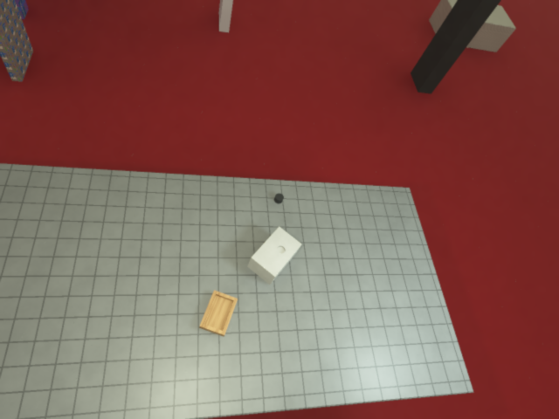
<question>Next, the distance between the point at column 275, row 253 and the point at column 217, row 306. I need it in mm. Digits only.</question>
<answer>160</answer>
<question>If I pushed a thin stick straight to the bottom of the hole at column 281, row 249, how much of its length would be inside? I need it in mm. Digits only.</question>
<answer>5</answer>
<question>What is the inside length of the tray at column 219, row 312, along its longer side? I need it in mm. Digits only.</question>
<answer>64</answer>
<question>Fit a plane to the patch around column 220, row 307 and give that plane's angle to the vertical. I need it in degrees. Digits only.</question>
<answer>90</answer>
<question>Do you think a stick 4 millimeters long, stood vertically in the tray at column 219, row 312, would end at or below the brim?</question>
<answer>Yes.</answer>
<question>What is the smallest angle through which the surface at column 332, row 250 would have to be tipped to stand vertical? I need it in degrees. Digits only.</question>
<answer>90</answer>
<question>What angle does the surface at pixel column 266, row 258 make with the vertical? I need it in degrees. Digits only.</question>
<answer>90</answer>
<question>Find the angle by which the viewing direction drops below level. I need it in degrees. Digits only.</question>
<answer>56</answer>
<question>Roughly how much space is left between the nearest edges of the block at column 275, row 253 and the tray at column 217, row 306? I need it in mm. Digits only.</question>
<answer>73</answer>
